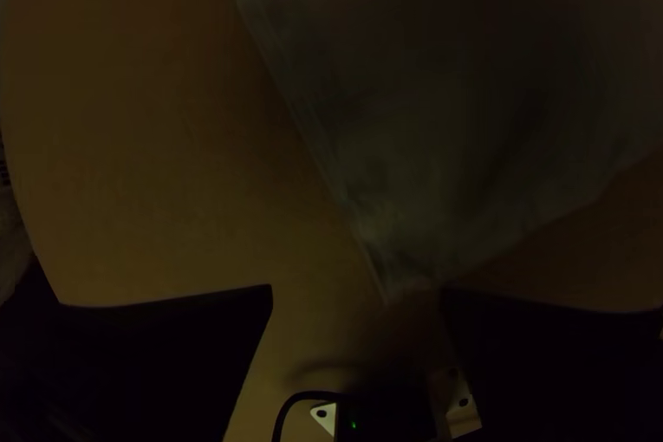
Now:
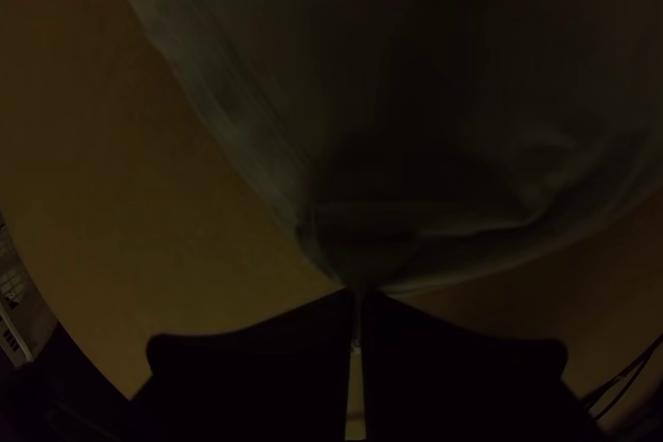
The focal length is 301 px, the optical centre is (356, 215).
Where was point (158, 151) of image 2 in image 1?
[194, 46]
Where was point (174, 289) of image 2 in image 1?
[168, 185]
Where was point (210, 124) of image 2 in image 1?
[251, 27]
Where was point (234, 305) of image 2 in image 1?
[226, 204]
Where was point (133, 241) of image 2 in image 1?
[140, 133]
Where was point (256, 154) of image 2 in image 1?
[287, 54]
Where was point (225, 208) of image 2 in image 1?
[245, 99]
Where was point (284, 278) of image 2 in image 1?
[285, 174]
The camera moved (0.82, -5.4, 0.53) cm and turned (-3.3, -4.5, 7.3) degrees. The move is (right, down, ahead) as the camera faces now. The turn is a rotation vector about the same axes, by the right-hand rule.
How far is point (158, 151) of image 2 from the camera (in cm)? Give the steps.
Same point in image 1: (194, 46)
Lens distortion: too large to triangulate
Depth: about 11.7 cm
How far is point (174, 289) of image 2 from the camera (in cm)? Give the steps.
Same point in image 1: (168, 185)
Lens distortion: too large to triangulate
Depth: about 14.3 cm
